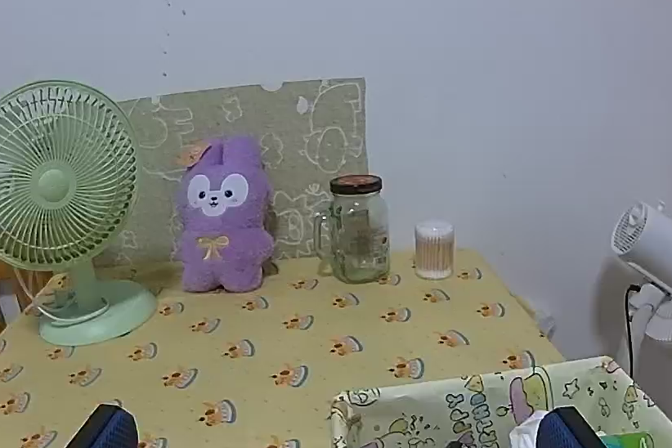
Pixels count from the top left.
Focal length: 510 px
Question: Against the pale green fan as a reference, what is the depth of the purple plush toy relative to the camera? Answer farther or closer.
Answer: Farther

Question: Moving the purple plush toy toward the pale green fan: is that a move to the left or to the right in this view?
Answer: Left

